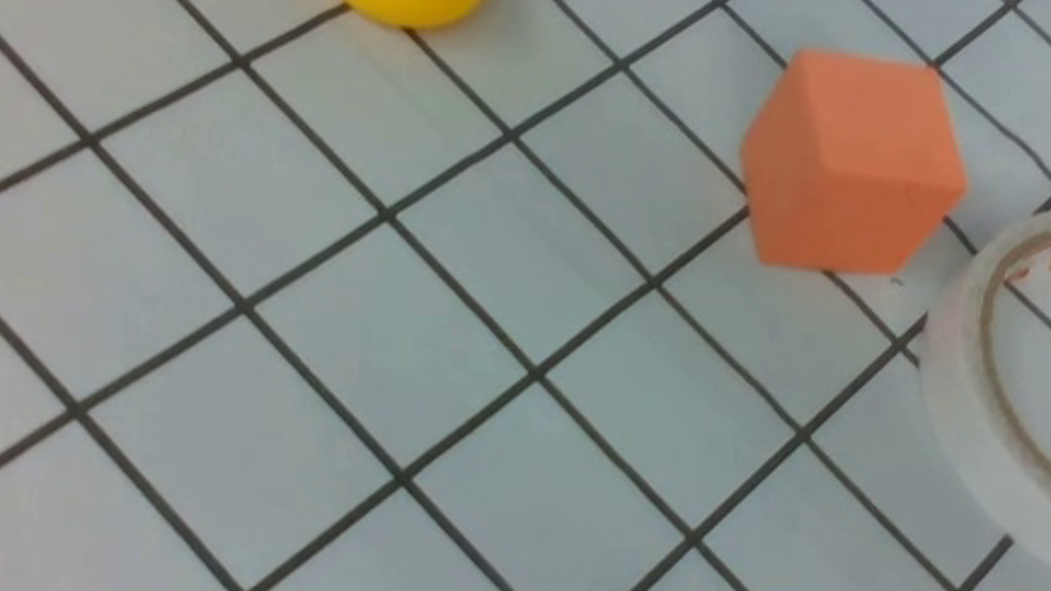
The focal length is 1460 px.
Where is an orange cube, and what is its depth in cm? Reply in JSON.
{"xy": [853, 173], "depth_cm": 32.1}
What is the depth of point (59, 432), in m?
0.277
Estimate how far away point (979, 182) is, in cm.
38.8
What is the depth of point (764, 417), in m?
0.329
